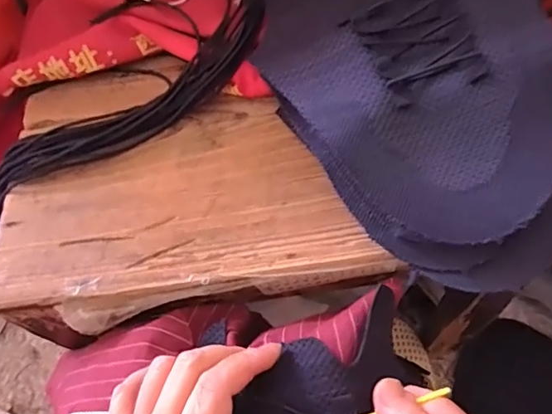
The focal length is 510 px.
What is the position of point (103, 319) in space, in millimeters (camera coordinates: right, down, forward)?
(-125, 83, 379)

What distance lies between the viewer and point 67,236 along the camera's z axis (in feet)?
1.272

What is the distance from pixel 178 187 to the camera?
0.396 metres

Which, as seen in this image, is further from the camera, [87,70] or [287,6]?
[87,70]

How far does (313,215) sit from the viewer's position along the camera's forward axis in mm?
375

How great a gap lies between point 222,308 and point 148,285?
2.67 inches

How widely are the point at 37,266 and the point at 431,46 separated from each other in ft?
1.038

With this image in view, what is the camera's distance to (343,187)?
340mm

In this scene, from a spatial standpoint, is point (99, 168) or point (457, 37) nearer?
point (457, 37)

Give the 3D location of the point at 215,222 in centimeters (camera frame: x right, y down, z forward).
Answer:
(-4.4, 1.2, 37.9)

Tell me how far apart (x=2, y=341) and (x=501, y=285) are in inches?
30.52

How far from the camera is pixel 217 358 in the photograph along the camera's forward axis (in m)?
0.293

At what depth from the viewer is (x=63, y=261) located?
377 mm

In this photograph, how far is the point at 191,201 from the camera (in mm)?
389

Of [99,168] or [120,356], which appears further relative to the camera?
[99,168]

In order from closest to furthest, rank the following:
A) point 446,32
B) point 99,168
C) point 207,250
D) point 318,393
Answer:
point 318,393
point 446,32
point 207,250
point 99,168

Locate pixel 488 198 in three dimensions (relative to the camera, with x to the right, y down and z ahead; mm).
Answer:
(136, -5, 317)

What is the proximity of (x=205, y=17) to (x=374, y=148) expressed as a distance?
0.673 ft

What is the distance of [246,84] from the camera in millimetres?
418

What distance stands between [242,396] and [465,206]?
184 millimetres

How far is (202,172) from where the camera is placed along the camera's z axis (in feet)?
1.314

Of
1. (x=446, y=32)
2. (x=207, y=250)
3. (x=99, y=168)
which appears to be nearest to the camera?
(x=446, y=32)

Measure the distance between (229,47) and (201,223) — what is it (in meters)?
0.147
